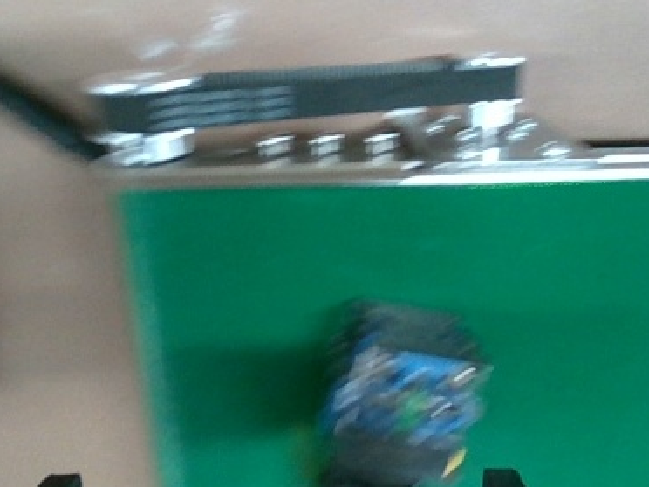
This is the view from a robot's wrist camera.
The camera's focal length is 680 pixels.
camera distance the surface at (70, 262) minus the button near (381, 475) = 0.068 m
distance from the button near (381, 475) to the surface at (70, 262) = 0.143 m
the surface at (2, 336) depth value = 0.267 m
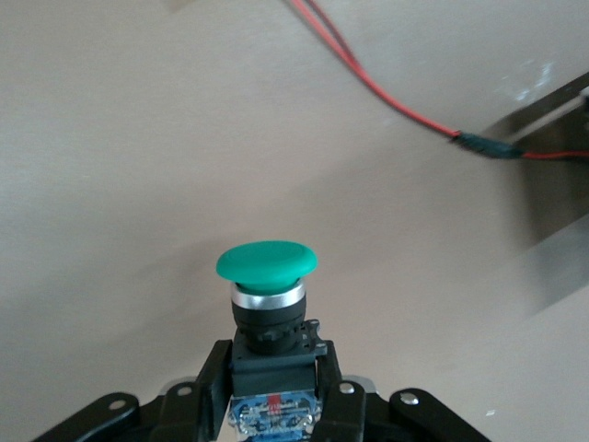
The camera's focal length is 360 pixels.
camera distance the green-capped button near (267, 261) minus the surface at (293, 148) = -0.092 m
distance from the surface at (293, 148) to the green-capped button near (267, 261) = 0.112 m
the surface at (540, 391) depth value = 0.360 m
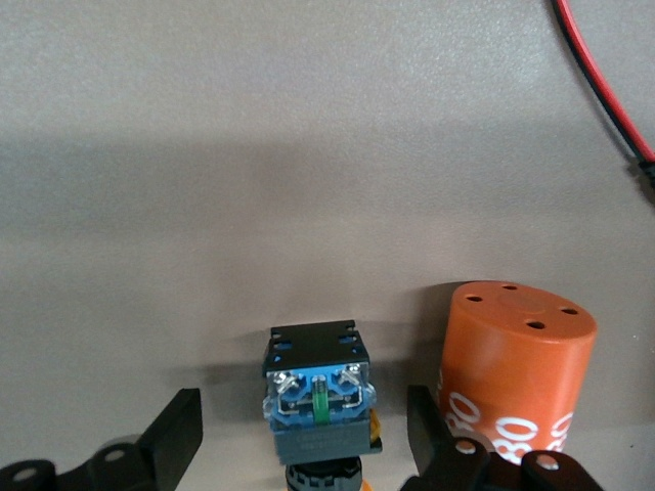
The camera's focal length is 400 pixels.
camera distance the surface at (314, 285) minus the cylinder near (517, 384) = 0.027 m
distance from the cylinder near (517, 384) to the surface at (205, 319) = 0.106 m
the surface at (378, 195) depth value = 0.137 m
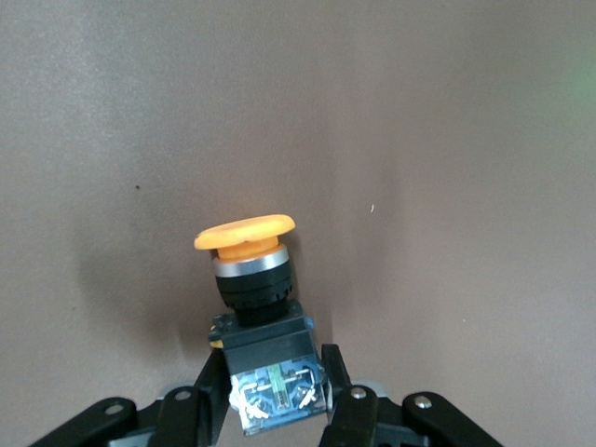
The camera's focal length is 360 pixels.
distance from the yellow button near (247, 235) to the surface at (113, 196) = 0.063 m
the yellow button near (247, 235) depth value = 0.123 m
